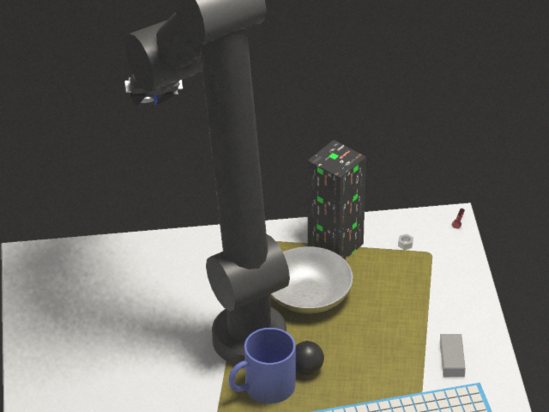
what depth is the box near (336, 199) at
Round it. 3.3 metres
camera to the spot at pixel (282, 401) distance pls
Round it. 3.1 metres
Determine whether the spot at pixel (378, 45) is positioned farther from the camera than the nut near (405, 241). Yes or no? yes
I'd like the distance from the camera to the mug near (268, 366). Round it. 3.1 metres
depth from camera for the block near (452, 355)
Round it. 3.2 metres
Distance, the block near (452, 355) to the spot at pixel (375, 205)? Round it. 1.4 metres
Using depth, how far is the nut near (405, 241) from the mug near (268, 366)? Round it. 0.5 metres
Looking at this photo, what's the depth of the spot at pixel (524, 221)? Round it. 4.5 metres
